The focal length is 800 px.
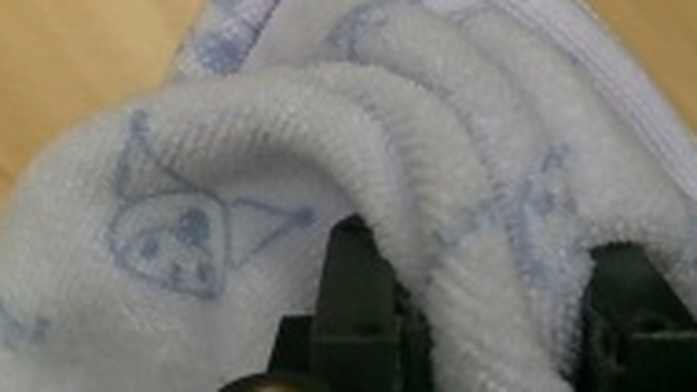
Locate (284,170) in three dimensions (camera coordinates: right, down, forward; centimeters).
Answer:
(-0.9, -0.4, 11.6)

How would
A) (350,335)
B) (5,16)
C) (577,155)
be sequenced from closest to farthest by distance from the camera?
(350,335) < (577,155) < (5,16)

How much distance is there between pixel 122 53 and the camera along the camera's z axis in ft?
0.710

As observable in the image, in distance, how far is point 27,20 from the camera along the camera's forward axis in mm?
215

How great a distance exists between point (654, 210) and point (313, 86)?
0.051 meters

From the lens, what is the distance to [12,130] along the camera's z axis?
203 mm

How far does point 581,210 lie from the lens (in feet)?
0.344

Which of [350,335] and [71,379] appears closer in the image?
[350,335]

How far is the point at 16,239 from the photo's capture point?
115 mm

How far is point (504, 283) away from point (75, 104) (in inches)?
5.99

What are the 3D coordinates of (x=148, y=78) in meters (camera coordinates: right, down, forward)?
(-0.052, -0.031, 0.215)

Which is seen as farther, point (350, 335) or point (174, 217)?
point (174, 217)

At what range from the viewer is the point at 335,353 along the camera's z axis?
3.00 inches

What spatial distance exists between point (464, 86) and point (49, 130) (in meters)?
0.127

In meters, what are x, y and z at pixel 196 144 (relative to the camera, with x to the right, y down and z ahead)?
(-0.021, -0.007, 0.115)

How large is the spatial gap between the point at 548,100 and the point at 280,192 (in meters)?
0.042

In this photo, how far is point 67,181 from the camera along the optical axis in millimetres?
115

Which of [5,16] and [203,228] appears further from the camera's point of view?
[5,16]

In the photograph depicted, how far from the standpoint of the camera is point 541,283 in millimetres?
92

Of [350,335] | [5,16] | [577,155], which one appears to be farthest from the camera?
[5,16]

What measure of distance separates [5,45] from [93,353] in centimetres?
11.6

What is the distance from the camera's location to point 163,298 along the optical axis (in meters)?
0.124

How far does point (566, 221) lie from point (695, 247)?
2.0 centimetres
